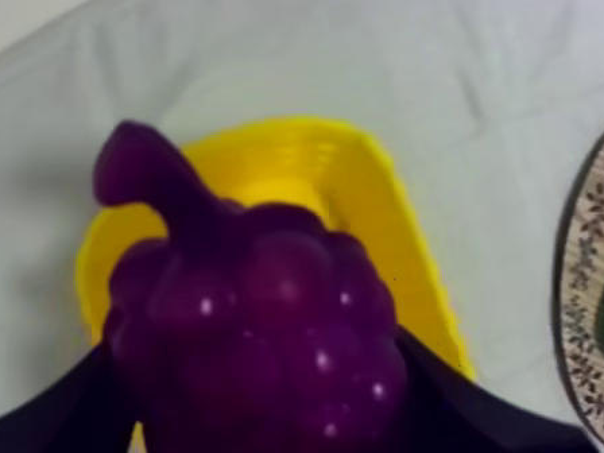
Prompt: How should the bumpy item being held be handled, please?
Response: Hold it gently but securely around its rounded body, without squeezing hard.

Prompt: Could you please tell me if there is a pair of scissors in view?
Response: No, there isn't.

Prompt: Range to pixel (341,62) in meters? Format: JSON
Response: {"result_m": 0.379}

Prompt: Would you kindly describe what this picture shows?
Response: A shiny purple object shaped like a bunch of grapes is held above a yellow container on a pale cloth surface, with part of a round, floral-patterned item at the right edge.

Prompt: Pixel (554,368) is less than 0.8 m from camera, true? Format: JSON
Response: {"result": true}

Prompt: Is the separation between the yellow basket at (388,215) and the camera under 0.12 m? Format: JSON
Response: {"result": false}

